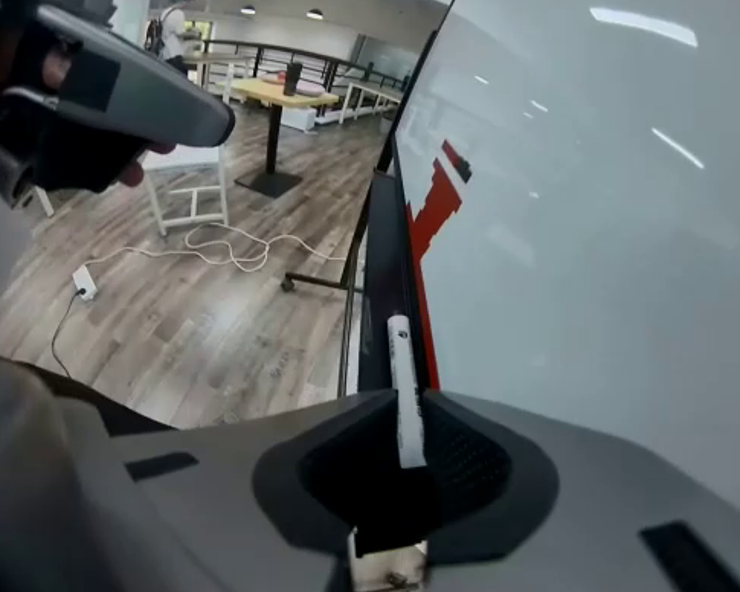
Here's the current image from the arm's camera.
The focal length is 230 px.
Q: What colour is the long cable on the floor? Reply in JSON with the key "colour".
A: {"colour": "white"}
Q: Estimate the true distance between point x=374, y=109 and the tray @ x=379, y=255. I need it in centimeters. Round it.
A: Approximately 521 cm.
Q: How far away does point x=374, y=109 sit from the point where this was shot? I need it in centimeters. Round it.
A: 387 cm or so.
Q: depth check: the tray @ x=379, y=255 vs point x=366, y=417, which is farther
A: The tray @ x=379, y=255 is the farther one.
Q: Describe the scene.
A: A gripper is beside a large, glossy white board, with a slim cylindrical object between its jaws. Behind it is a room with a wood-look floor, tables and a cable running across the floor. Another gripper-like device is held at the upper left, and a person stands in the background.
